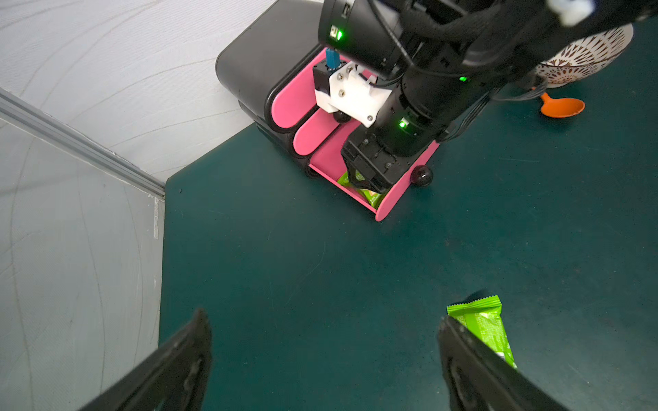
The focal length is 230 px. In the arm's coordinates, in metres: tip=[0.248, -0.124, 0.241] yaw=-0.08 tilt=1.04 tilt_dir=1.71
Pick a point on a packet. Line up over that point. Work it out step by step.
Packet: pixel (484, 327)
Where the gripper would land: (392, 338)
Gap right in the picture ≈ 0.096 m
Gap up in the picture ≈ 0.008 m
Picture right, in the arm's axes = (cos(yaw), sin(yaw)) = (cos(-0.08), sin(-0.08)) = (0.997, -0.080)
Picture up, in the arm's axes = (-sin(yaw), cos(yaw)) = (0.080, 0.997)
Move = gap right × picture right + gap up × picture up = 0.096 × (0.997, -0.080) + 0.008 × (0.080, 0.997) = (0.096, 0.000) m
New position = tip + move = (0.248, -0.124) + (0.096, 0.000) = (0.344, -0.124) m
Length of the move = √(0.096² + 0.000²) = 0.096 m
Lined up before the move (within 0.02 m)? 0.096 ≥ 0.02, so no
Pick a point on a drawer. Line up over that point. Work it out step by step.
Drawer: pixel (395, 199)
Where the gripper would land: (392, 338)
Gap right in the picture ≈ 0.030 m
Gap up in the picture ≈ 0.169 m
Picture right, in the arm's axes = (cos(yaw), sin(yaw)) = (cos(-0.08), sin(-0.08)) = (0.997, -0.080)
Picture up, in the arm's axes = (-sin(yaw), cos(yaw)) = (0.080, 0.997)
Move = gap right × picture right + gap up × picture up = 0.030 × (0.997, -0.080) + 0.169 × (0.080, 0.997) = (0.043, 0.166) m
New position = tip + move = (0.248, -0.124) + (0.043, 0.166) = (0.291, 0.042) m
Length of the move = √(0.043² + 0.166²) = 0.171 m
Lined up before the move (within 0.02 m)? 0.171 ≥ 0.02, so no
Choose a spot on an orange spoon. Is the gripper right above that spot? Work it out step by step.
Orange spoon: pixel (562, 107)
Where the gripper would land: (392, 338)
Gap right in the picture ≈ 0.271 m
Gap up in the picture ≈ 0.260 m
Picture right, in the arm's axes = (cos(yaw), sin(yaw)) = (cos(-0.08), sin(-0.08)) = (0.997, -0.080)
Picture up, in the arm's axes = (-sin(yaw), cos(yaw)) = (0.080, 0.997)
Move = gap right × picture right + gap up × picture up = 0.271 × (0.997, -0.080) + 0.260 × (0.080, 0.997) = (0.291, 0.238) m
New position = tip + move = (0.248, -0.124) + (0.291, 0.238) = (0.539, 0.114) m
Length of the move = √(0.291² + 0.238²) = 0.376 m
Lined up (within 0.02 m)? 0.376 ≥ 0.02, so no
